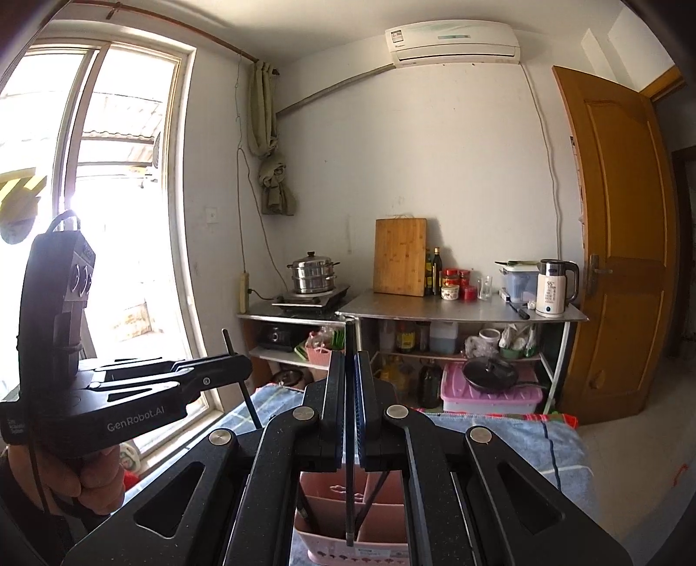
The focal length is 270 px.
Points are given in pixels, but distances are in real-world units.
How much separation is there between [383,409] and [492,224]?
4.989ft

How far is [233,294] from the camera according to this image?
146.2 cm

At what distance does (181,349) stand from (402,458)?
63.92 inches

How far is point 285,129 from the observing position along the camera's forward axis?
163.4 centimetres

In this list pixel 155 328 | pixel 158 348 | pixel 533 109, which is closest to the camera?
pixel 533 109

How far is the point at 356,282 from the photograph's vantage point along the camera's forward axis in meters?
1.699

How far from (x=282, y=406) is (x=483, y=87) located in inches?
73.55

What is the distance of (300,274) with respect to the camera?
1446 mm

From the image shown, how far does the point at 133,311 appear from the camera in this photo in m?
2.981

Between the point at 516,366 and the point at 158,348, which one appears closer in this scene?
the point at 516,366

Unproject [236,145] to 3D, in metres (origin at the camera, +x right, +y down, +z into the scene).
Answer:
(-0.666, -0.895, 1.355)

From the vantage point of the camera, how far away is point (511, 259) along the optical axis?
1294mm

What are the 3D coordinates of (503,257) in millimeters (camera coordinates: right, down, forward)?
(882, -194, 1312)

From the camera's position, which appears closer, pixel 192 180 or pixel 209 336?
pixel 192 180

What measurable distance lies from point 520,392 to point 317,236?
4.942 ft

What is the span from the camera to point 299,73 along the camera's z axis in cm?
148.3

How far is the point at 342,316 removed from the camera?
126.5cm

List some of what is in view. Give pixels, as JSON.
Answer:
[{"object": "window", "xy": [117, 226]}, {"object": "door", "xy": [626, 244]}]
